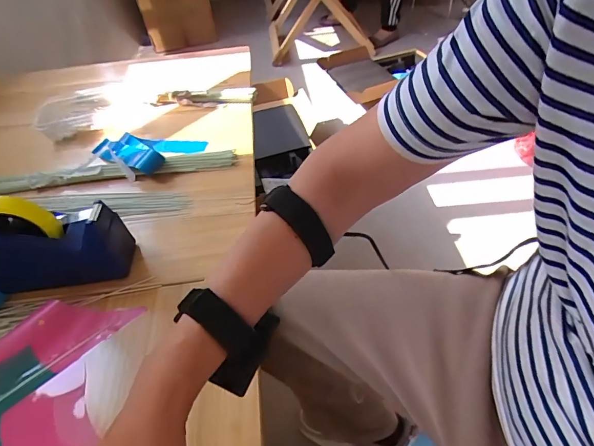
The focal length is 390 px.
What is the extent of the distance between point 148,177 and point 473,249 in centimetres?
95.7

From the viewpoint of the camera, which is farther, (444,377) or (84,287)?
(84,287)

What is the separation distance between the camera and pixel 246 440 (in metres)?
0.368

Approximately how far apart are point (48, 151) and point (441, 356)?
30.17 inches

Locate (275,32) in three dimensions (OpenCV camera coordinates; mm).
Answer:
(-116, -1037, 2117)

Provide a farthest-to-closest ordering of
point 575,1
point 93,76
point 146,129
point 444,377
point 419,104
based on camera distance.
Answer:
1. point 93,76
2. point 146,129
3. point 444,377
4. point 419,104
5. point 575,1

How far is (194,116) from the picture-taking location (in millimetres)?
821

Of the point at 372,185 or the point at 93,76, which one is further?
the point at 93,76

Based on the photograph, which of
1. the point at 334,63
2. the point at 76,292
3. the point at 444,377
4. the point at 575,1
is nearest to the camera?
the point at 575,1

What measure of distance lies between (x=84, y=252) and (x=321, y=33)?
2.175m

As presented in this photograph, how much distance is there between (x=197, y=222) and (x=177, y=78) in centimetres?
68.4

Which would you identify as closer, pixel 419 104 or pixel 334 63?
pixel 419 104

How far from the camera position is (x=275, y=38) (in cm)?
206.1

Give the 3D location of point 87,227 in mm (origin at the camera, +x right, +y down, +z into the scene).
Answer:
(-255, 6, 475)

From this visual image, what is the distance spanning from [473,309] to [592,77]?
28.9cm

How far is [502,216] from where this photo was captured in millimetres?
1183

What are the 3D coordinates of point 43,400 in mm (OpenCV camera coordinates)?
(-275, 192, 422)

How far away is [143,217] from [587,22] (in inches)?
22.72

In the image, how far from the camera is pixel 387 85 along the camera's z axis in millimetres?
1637

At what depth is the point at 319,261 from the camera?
315 mm

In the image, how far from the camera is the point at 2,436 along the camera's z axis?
1.312ft

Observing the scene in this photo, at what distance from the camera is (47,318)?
46.7cm

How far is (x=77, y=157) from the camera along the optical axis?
0.767 metres
